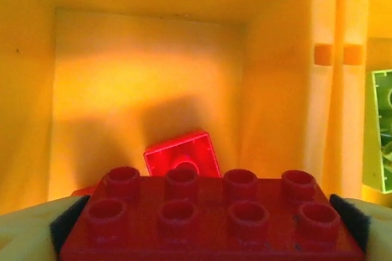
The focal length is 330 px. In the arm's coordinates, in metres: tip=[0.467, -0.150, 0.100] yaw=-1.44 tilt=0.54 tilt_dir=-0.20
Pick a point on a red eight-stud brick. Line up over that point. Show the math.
Red eight-stud brick: pixel (215, 250)
Where the gripper would land: (210, 214)
Error right in the picture ≈ -0.004 m
Error up in the picture ≈ 0.001 m
Picture right, in the arm's axes = (cos(yaw), sin(yaw)) = (cos(-1.44), sin(-1.44)) = (0.130, -0.991)
Picture up, in the arm's axes = (-sin(yaw), cos(yaw)) = (0.991, 0.130)
Move = error right × picture right + error up × picture up = -0.004 × (0.130, -0.991) + 0.001 × (0.991, 0.130) = (0.000, 0.004) m
New position = tip + move = (0.467, -0.150) + (0.000, 0.004) = (0.467, -0.146) m
Length of the move = √(0.000² + 0.004²) = 0.004 m
Lined up before moving (within 0.02 m)? 0.004 < 0.02, so yes
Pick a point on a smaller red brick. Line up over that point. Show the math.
Smaller red brick: pixel (182, 153)
Where the gripper would land: (210, 214)
Error right in the picture ≈ -0.001 m
Error up in the picture ≈ 0.007 m
Picture right, in the arm's axes = (cos(yaw), sin(yaw)) = (cos(-1.44), sin(-1.44)) = (0.130, -0.991)
Picture up, in the arm's axes = (-sin(yaw), cos(yaw)) = (0.991, 0.130)
Move = error right × picture right + error up × picture up = -0.001 × (0.130, -0.991) + 0.007 × (0.991, 0.130) = (0.007, 0.002) m
New position = tip + move = (0.467, -0.150) + (0.007, 0.002) = (0.474, -0.148) m
Length of the move = √(0.007² + 0.002²) = 0.007 m
Lined up before moving (within 0.02 m)? 0.007 < 0.02, so yes
